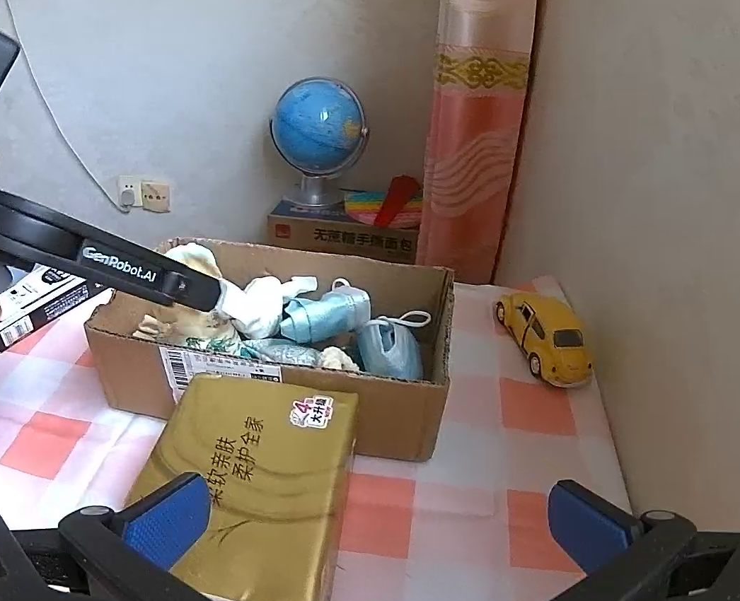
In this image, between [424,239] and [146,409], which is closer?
[146,409]

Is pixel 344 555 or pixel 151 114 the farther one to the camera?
pixel 151 114

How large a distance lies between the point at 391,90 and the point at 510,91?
18.37 inches

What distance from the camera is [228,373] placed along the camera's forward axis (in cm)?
29.1

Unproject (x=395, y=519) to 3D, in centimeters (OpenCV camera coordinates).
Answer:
(1.4, 12.2, 27.7)

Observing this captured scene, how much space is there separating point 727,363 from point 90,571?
27.5cm

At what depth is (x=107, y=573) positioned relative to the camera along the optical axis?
63 millimetres

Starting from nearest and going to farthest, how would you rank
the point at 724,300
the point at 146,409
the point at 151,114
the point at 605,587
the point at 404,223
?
the point at 605,587 < the point at 724,300 < the point at 146,409 < the point at 404,223 < the point at 151,114

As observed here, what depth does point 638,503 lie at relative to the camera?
28.2 cm

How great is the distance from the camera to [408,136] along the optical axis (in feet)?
4.07

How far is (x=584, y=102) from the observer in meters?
0.52

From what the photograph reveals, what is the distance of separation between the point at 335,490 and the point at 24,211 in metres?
0.17

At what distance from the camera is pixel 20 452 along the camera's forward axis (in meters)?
0.29

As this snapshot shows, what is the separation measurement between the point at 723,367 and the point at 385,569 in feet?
0.68

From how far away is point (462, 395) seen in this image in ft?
1.23

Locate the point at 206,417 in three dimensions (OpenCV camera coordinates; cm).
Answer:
(-8.3, 5.8, 25.4)

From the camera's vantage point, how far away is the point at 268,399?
268mm

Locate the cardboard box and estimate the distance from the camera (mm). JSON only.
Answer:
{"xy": [400, 412], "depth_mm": 291}
